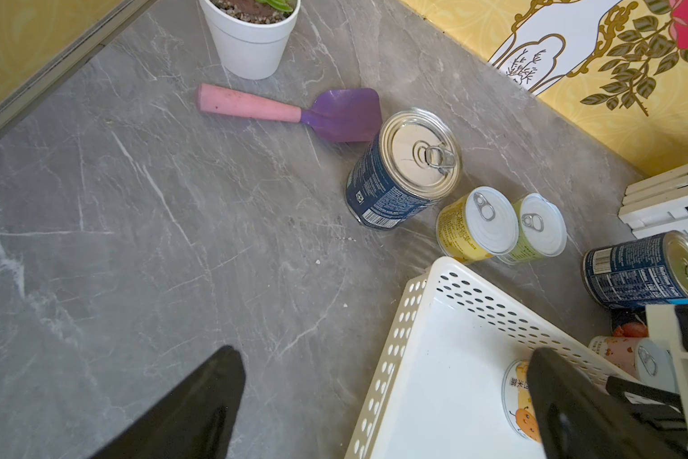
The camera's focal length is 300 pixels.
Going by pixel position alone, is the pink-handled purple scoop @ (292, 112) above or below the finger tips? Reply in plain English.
The pink-handled purple scoop @ (292, 112) appears above the finger tips in the camera image.
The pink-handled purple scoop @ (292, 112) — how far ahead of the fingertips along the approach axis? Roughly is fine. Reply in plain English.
Along where the gripper points, the separation between its tips and the pink-handled purple scoop @ (292, 112) is 28 cm.
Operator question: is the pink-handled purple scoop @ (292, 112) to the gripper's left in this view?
Yes
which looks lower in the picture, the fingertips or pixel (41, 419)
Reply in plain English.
Pixel (41, 419) is lower in the picture.
